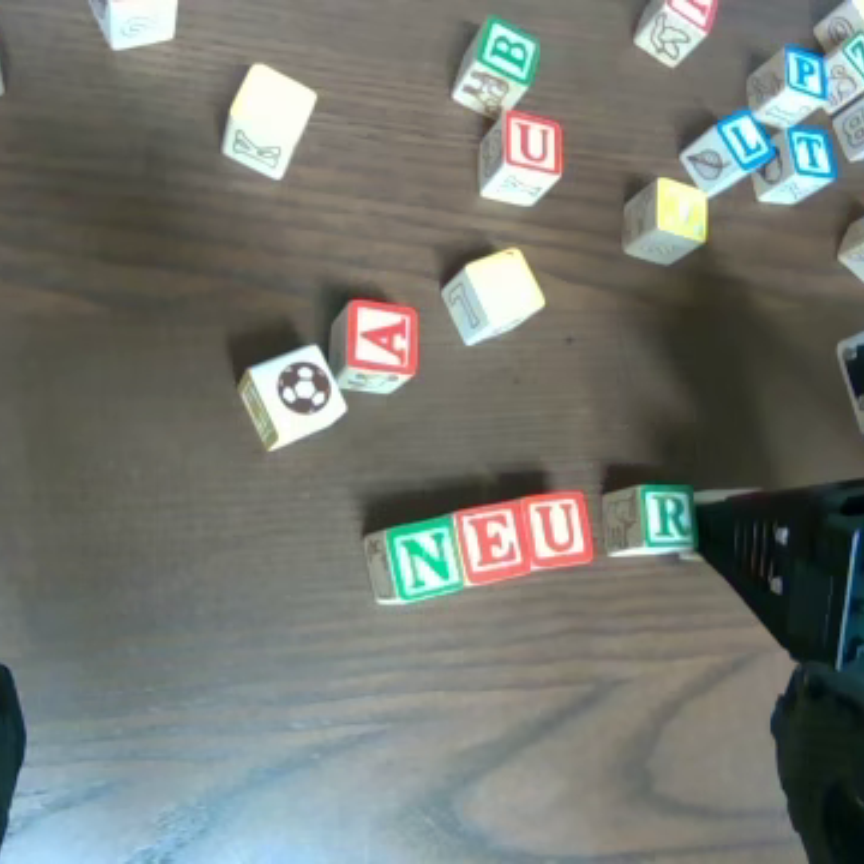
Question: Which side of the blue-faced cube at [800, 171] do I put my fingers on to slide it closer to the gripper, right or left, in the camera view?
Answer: right

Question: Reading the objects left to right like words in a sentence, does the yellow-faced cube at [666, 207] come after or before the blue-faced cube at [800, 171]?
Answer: before

